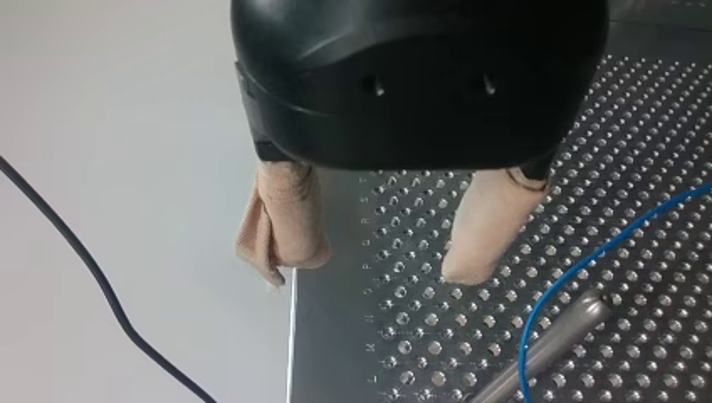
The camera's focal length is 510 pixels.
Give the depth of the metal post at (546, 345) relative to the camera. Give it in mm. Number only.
218
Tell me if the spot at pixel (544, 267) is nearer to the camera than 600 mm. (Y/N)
Y
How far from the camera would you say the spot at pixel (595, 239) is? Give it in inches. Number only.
16.0
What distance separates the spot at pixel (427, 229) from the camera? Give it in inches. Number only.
15.4
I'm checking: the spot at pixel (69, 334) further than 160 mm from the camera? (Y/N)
Y
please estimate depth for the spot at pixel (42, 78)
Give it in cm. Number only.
44.1
